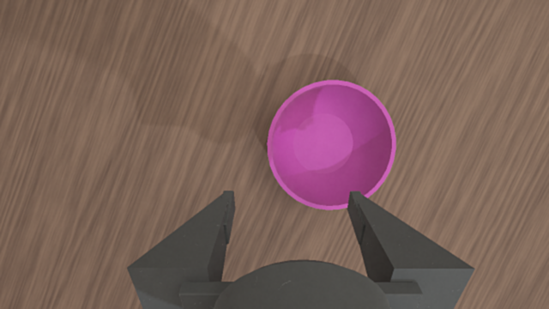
> Give me the range from the camera to the bowl at column 331, row 143.
23.8 centimetres
> What's the length of the vector from the surface at column 35, row 69 to the bowl at column 331, row 143?
24.8 centimetres
> For this image, determine the depth of the surface at column 462, row 27.
23.7 centimetres
> What's the depth of the surface at column 526, row 203 in this frame?
25.6 centimetres
> What distance is the surface at column 328, row 206 from the camera at?
21.2 centimetres
> Estimate the distance from the camera to the surface at column 126, row 45.
22.7 centimetres
